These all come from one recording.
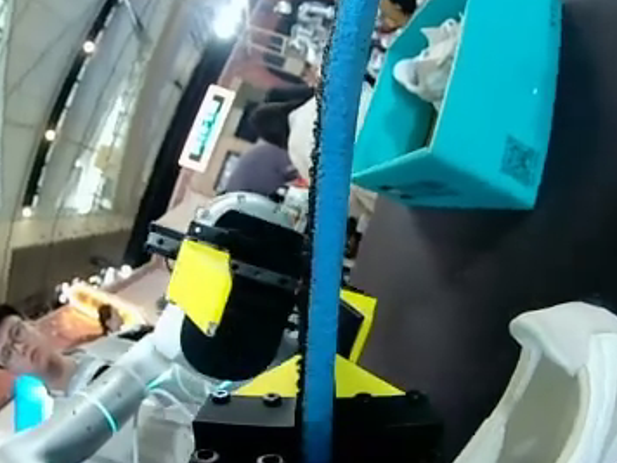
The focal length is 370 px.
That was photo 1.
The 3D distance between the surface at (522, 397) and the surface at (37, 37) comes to 631 cm.
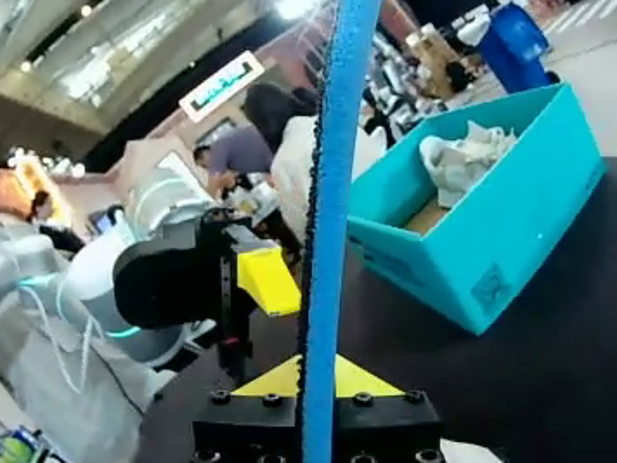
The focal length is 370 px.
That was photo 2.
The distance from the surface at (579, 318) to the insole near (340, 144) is 34 cm.
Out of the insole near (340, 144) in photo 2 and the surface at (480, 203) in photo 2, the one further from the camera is the surface at (480, 203) in photo 2.
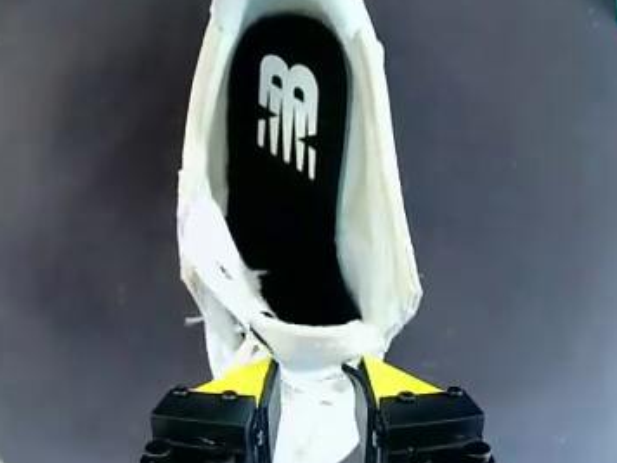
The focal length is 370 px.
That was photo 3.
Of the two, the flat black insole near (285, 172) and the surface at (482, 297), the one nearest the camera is the flat black insole near (285, 172).
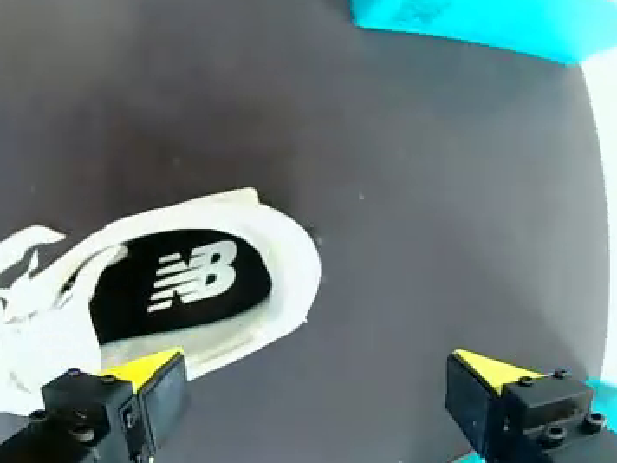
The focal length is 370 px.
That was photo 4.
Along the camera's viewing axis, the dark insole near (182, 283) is 20 cm out.
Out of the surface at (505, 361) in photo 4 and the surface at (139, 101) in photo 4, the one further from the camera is the surface at (505, 361) in photo 4.
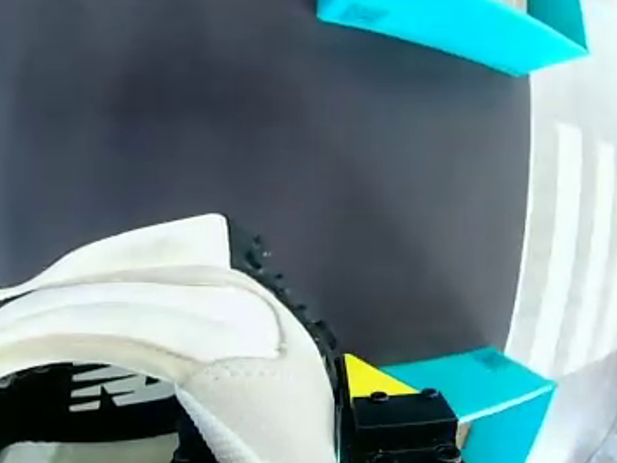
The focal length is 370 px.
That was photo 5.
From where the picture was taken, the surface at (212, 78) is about 34 cm away.
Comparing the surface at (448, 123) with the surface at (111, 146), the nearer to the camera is the surface at (111, 146).
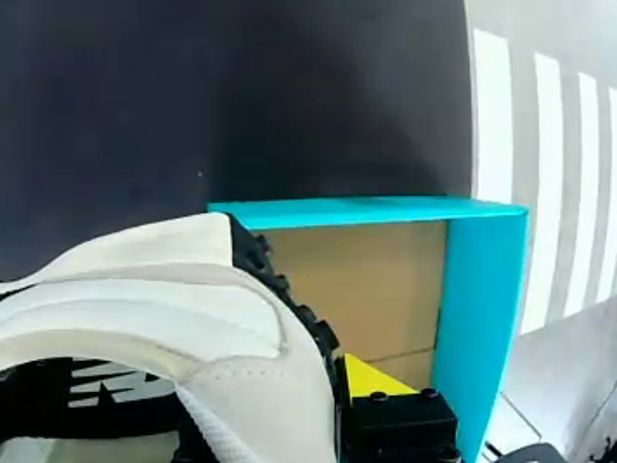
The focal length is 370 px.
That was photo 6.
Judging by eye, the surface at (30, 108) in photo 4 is 20 cm from the camera.
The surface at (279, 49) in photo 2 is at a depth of 650 cm.
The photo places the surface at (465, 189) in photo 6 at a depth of 46 cm.
